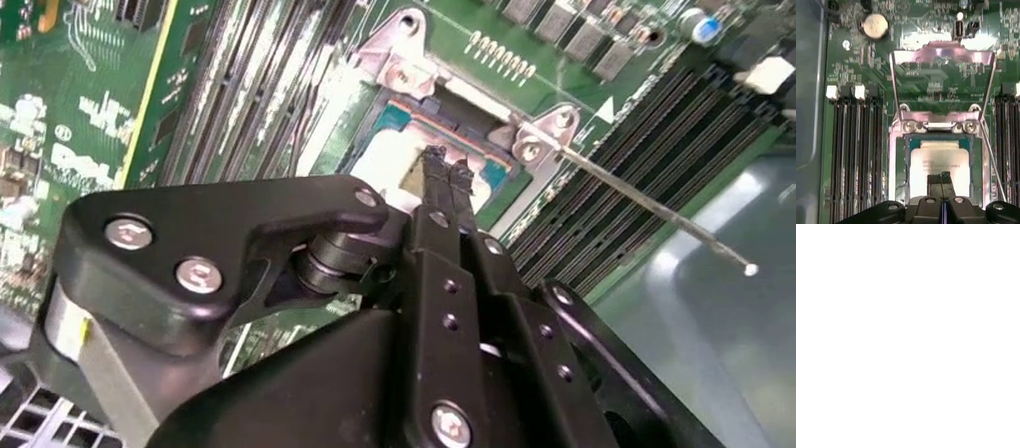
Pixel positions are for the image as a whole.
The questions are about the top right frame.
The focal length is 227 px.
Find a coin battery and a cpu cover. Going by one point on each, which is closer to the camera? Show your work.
Coin battery: pixel (875, 25), depth ≈ 17.8 cm
Cpu cover: pixel (942, 51), depth ≈ 12.5 cm
Depths: 12.5 < 17.8
Closer: cpu cover
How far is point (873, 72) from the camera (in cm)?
18.0
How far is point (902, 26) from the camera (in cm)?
18.4
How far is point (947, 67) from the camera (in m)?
0.18
